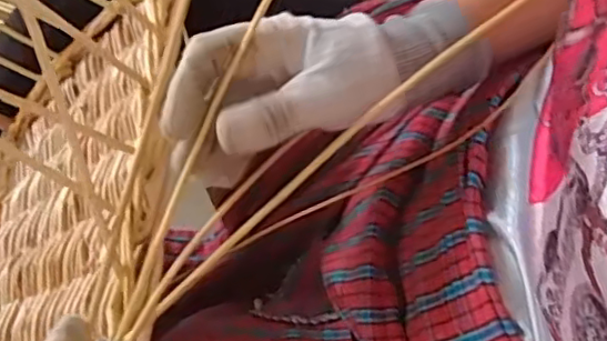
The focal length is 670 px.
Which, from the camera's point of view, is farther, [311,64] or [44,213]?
[44,213]

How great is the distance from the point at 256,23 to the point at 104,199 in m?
0.18

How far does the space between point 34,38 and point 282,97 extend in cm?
34.0

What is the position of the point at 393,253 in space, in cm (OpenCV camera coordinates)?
(5.5, 5.2, 42.1)

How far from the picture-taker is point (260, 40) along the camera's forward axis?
35.3cm

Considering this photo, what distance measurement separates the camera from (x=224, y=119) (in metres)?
0.34

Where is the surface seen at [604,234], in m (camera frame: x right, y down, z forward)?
(0.089, 0.019, 0.209)

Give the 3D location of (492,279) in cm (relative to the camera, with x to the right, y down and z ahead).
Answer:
(9.3, 5.4, 34.2)

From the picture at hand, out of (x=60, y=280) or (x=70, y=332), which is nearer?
(x=70, y=332)

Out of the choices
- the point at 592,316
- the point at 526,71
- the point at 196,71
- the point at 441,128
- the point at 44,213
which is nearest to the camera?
the point at 592,316

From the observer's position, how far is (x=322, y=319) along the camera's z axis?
441 mm

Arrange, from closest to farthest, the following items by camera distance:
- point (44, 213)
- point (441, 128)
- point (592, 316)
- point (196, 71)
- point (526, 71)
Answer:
point (592, 316)
point (196, 71)
point (526, 71)
point (441, 128)
point (44, 213)

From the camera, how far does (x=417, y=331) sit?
1.253ft

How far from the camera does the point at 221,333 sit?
17.71 inches

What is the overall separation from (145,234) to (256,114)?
11.8 cm

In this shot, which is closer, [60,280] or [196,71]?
[196,71]

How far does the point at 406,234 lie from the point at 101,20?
298mm

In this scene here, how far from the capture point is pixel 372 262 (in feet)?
1.35

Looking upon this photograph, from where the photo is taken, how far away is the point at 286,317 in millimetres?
450

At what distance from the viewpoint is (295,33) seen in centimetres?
35.6

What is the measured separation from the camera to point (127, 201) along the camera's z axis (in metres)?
0.39

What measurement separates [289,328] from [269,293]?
118 millimetres

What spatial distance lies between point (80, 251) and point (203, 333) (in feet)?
0.34
